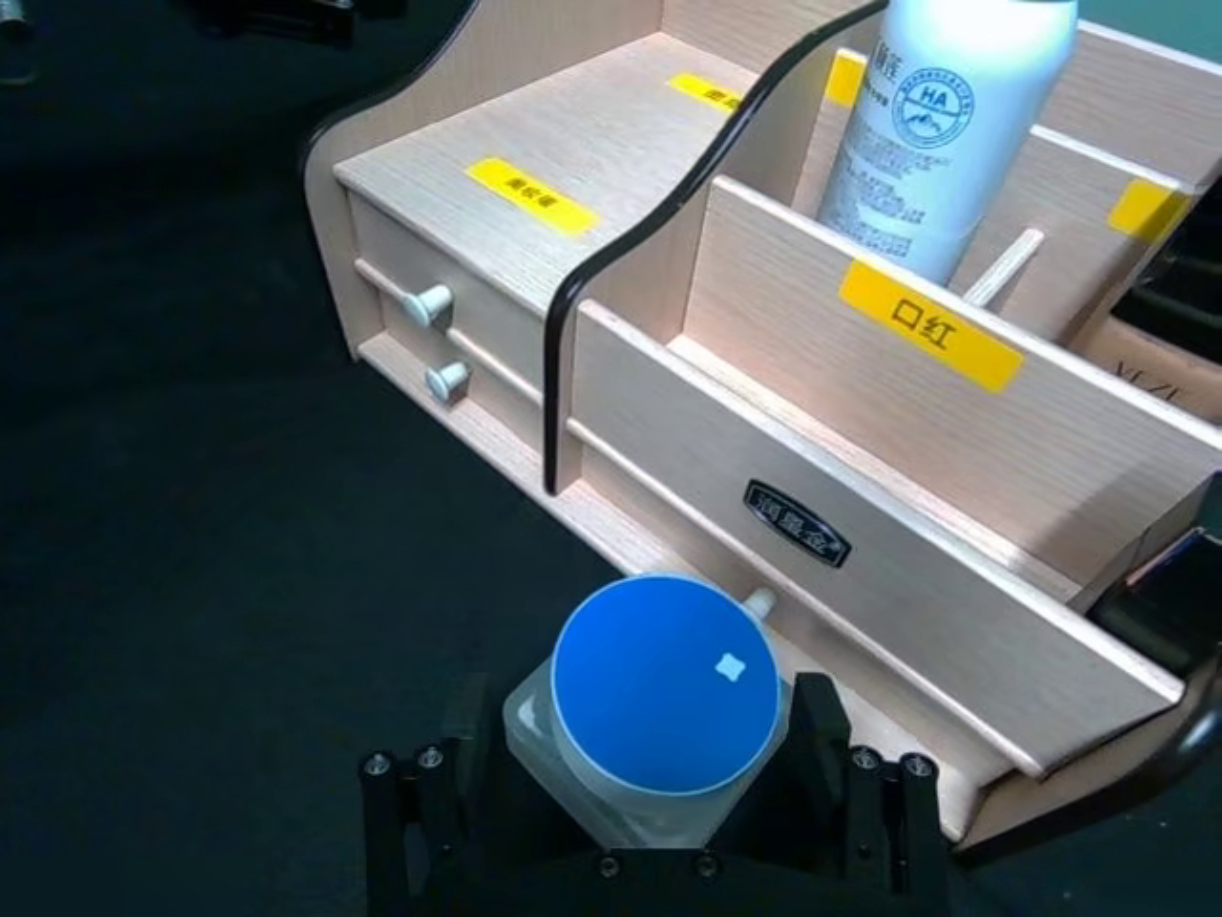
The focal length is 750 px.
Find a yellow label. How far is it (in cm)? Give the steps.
Position in the image: (875, 295)
Endpoints: (847, 275), (1013, 377)
Apparent size = sqrt((1013 - 847)^2 + (377 - 275)^2) = 195 px
True size ≈ 5.0 cm
Distance from the camera = focal length * true size / apparent size = 750 * 5.0 / 195 = 19.2 cm
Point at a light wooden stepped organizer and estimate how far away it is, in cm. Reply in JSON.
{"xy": [554, 106], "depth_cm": 28.2}
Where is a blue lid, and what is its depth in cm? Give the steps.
Position in the image: (663, 667)
Endpoints: (552, 685), (779, 685)
Apparent size = 779 - 552 = 227 px
True size ≈ 5.3 cm
Distance from the camera = focal length * true size / apparent size = 750 * 5.3 / 227 = 17.5 cm
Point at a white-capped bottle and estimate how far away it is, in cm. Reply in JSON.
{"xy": [961, 75], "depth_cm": 16.8}
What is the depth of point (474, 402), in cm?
28.7
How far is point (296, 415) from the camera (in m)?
0.285
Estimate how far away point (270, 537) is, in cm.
25.2
